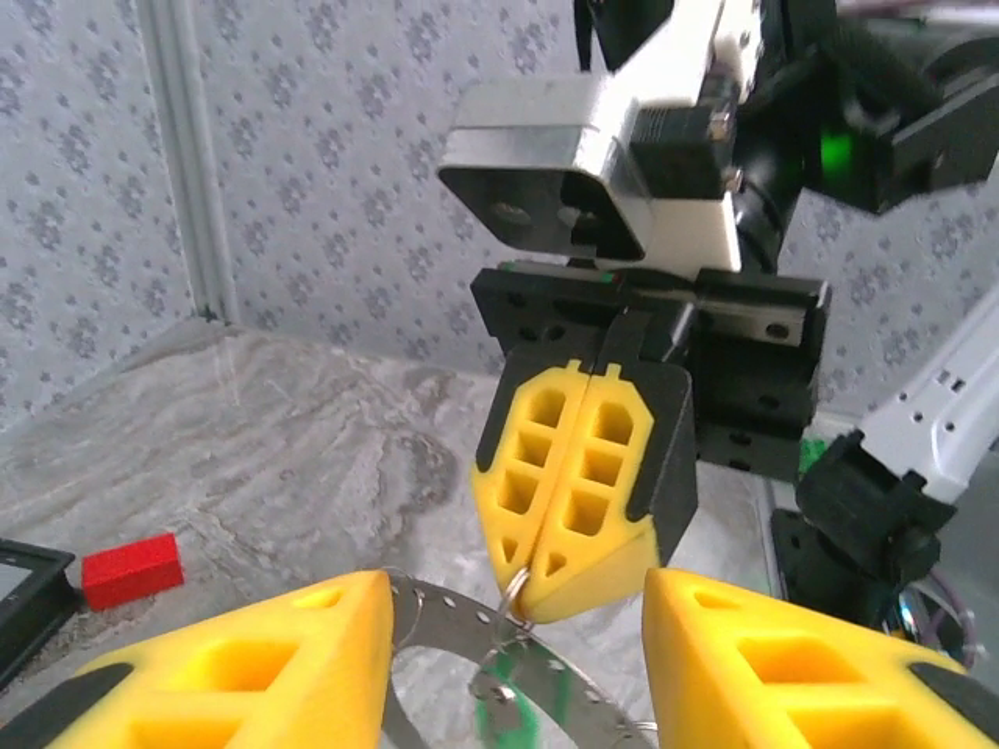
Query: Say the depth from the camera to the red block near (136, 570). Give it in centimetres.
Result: Seen from the camera, the red block near (136, 570) lies at a depth of 43.3 centimetres.
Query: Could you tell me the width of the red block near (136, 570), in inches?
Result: Side to side, the width of the red block near (136, 570) is about 1.5 inches.
